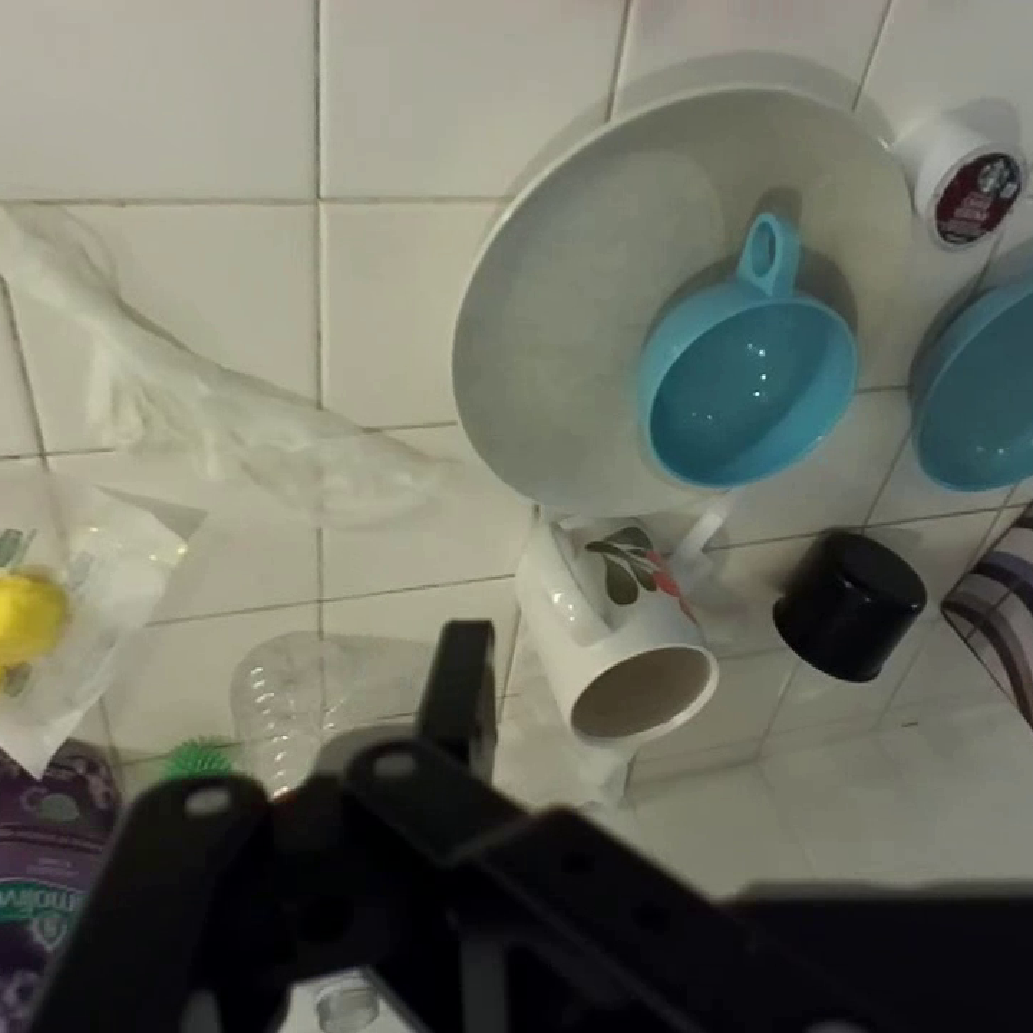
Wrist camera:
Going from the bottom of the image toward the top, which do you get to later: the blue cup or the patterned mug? the blue cup
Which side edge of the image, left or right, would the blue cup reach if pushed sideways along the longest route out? left
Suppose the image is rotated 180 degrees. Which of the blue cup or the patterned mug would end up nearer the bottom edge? the blue cup
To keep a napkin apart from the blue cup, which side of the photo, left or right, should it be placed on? left
